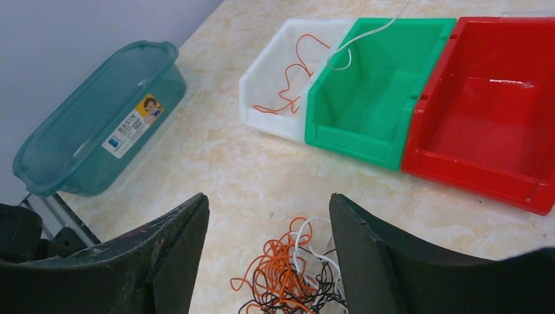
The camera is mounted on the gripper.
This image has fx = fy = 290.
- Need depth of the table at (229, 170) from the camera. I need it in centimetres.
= 43.4
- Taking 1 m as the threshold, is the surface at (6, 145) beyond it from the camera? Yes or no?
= No
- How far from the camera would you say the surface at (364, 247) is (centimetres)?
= 9.5
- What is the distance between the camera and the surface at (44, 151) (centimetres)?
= 59.1
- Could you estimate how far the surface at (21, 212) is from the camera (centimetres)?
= 36.5
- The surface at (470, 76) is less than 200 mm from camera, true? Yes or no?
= No
